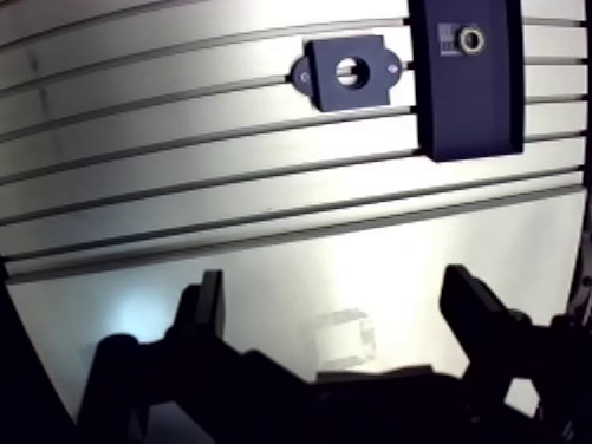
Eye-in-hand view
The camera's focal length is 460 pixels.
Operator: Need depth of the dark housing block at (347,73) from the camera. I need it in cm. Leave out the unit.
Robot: 46.4
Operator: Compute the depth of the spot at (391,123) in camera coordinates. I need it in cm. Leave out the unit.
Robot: 49.0
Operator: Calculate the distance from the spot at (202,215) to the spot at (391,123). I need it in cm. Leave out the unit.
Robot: 23.5
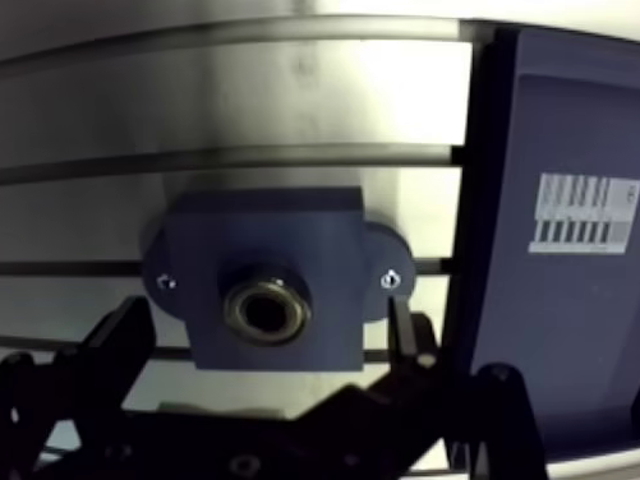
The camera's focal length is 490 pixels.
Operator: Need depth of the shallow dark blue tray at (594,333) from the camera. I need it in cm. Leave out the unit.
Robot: 21.4
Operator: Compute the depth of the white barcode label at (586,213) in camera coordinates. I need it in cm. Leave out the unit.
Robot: 18.6
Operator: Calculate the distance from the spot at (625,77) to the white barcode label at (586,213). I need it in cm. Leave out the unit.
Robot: 6.7
